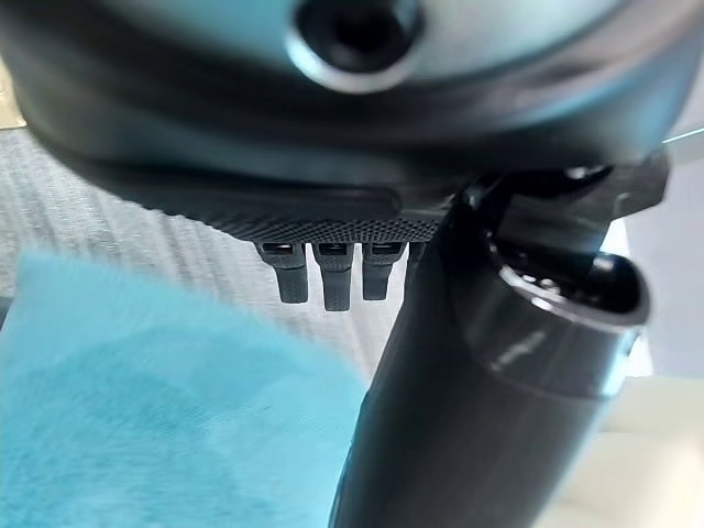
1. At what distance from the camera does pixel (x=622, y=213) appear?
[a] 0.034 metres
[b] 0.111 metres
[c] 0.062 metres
[c] 0.062 metres
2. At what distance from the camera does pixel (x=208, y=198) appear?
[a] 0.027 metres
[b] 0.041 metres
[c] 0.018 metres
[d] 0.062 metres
[d] 0.062 metres
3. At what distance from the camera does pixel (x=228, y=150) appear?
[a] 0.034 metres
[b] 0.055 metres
[b] 0.055 metres
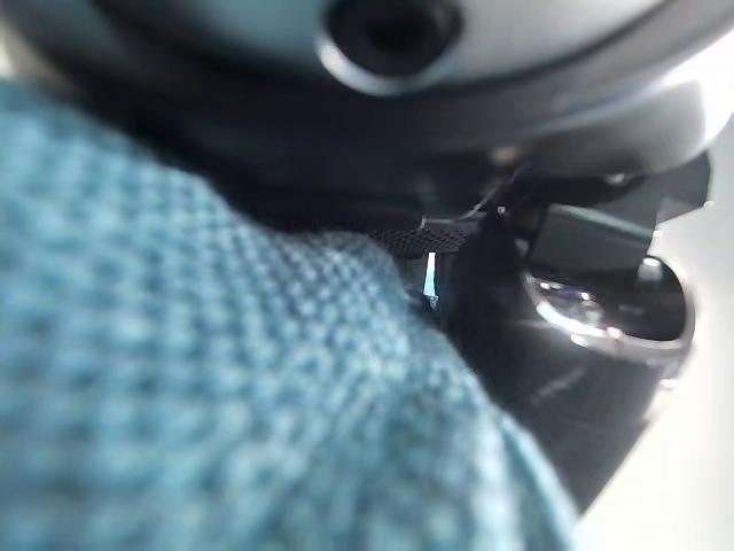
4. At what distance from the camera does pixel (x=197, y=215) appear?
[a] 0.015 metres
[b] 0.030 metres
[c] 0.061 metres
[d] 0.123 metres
[c] 0.061 metres
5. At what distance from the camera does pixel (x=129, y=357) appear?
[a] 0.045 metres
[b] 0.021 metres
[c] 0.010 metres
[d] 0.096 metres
[a] 0.045 metres
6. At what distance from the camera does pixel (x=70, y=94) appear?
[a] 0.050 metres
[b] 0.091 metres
[a] 0.050 metres
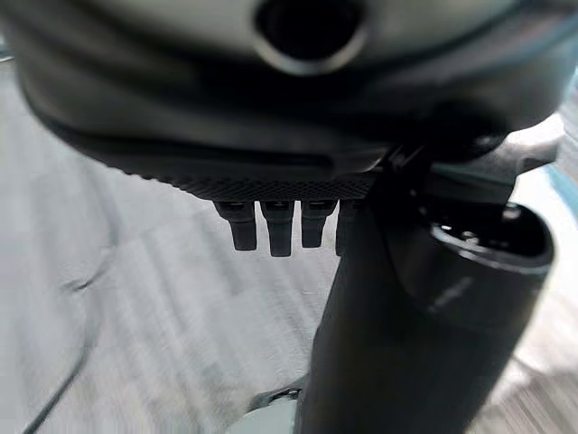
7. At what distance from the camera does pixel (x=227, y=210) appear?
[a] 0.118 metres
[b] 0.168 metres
[a] 0.118 metres
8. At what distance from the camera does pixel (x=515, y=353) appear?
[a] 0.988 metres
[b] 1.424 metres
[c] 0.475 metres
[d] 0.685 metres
[c] 0.475 metres
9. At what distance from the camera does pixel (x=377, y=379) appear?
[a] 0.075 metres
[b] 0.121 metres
[a] 0.075 metres
